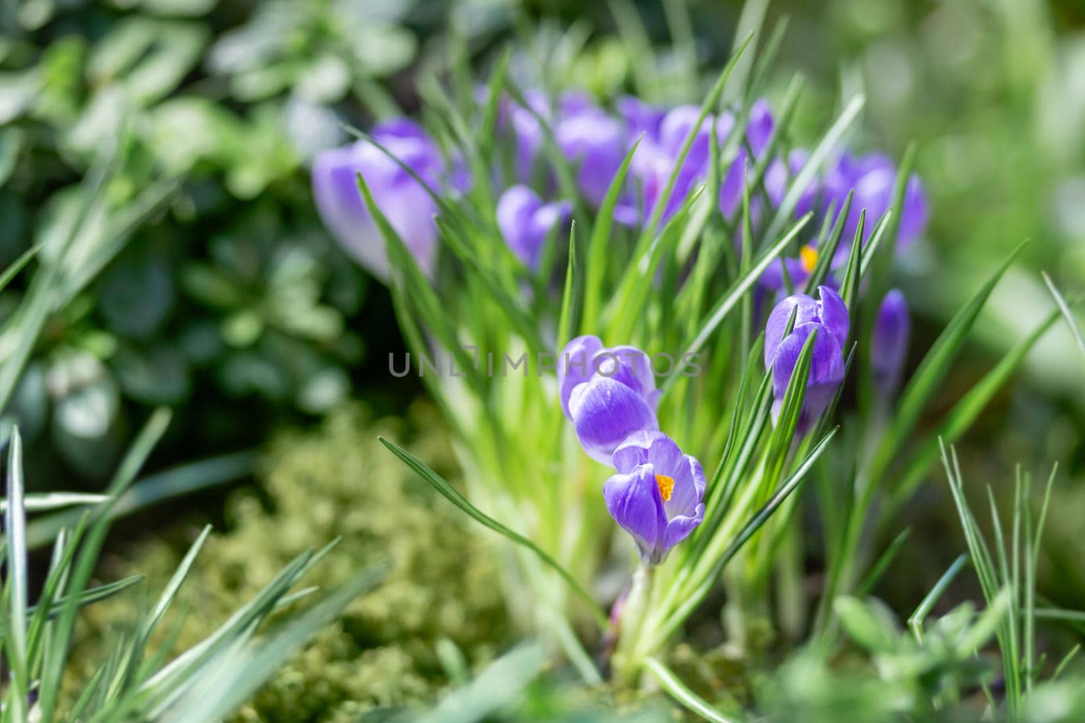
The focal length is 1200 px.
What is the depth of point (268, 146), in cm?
50.0
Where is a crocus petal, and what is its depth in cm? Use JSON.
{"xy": [347, 209], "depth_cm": 41.6}
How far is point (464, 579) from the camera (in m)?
0.455
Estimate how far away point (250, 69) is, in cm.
52.7
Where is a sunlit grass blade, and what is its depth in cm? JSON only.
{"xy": [932, 374], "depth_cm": 35.5}
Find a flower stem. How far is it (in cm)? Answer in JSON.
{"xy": [633, 627], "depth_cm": 36.6}
